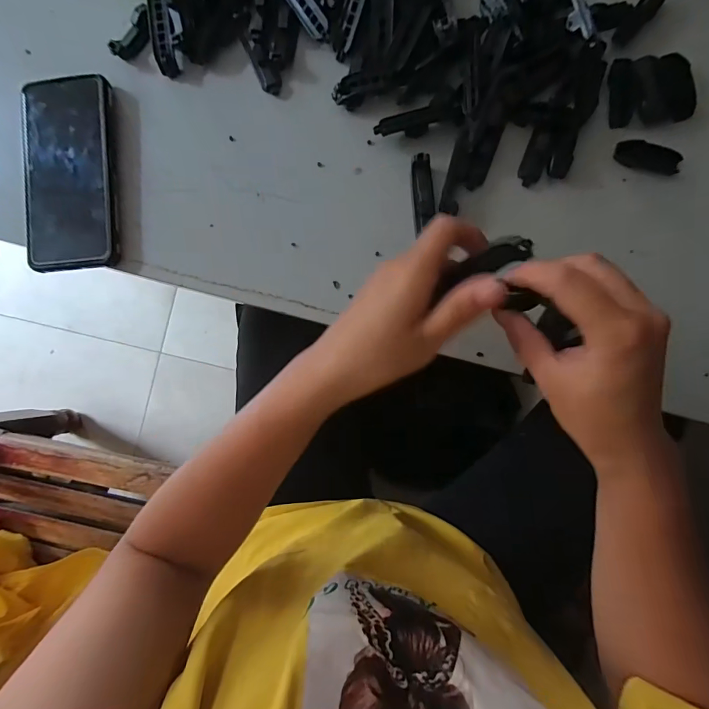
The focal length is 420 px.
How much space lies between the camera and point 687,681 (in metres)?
0.250

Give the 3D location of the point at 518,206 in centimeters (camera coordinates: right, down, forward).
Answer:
(13.8, -12.4, 35.6)

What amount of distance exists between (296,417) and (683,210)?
0.354 m

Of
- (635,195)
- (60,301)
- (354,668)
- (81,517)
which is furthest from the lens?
(60,301)

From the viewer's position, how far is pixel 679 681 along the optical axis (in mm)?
252

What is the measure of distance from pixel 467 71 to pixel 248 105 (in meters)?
0.189

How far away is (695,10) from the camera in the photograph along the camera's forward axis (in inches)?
14.03

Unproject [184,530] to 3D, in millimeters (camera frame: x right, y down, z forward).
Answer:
(-104, 108, 261)

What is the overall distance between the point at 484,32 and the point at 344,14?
0.120 meters

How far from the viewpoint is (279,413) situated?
25.4cm

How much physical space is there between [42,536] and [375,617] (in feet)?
2.088

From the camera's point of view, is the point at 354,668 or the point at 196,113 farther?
the point at 196,113

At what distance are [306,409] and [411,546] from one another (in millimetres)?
214

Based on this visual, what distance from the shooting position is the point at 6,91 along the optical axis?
1.293ft

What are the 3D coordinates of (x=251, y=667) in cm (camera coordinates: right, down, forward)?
(-5.4, 16.3, 22.1)

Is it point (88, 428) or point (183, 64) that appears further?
point (88, 428)

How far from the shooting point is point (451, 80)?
0.353 m

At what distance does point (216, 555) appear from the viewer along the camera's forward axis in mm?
301

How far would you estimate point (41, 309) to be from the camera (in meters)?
0.954

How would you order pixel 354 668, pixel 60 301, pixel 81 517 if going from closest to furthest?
pixel 354 668
pixel 81 517
pixel 60 301

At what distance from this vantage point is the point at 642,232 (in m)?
0.350

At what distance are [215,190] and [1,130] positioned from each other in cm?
20.6

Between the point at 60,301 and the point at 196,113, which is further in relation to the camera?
the point at 60,301
